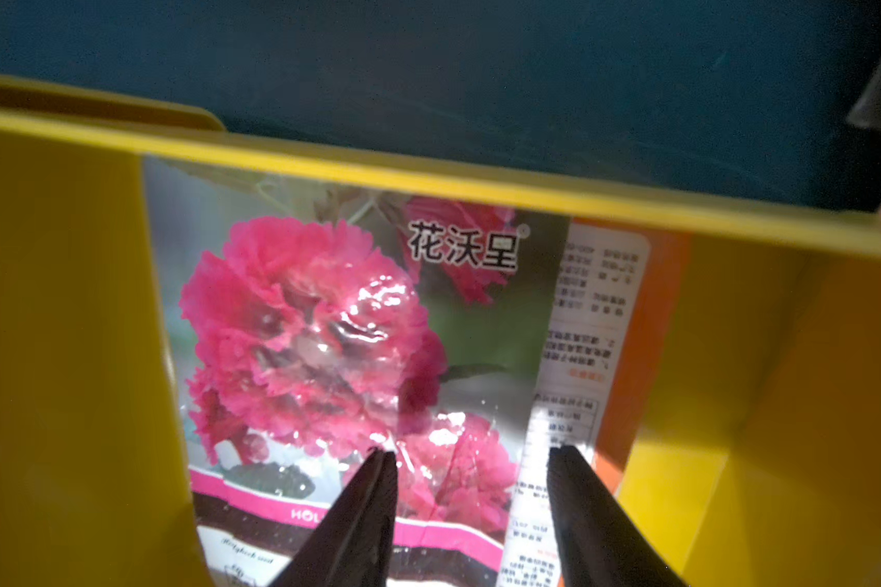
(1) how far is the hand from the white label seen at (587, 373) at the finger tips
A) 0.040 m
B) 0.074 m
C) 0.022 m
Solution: A
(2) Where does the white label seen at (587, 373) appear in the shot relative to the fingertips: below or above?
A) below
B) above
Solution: B
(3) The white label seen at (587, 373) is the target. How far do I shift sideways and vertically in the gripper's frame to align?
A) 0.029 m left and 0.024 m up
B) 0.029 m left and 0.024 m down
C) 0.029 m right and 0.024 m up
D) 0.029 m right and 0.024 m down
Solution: C
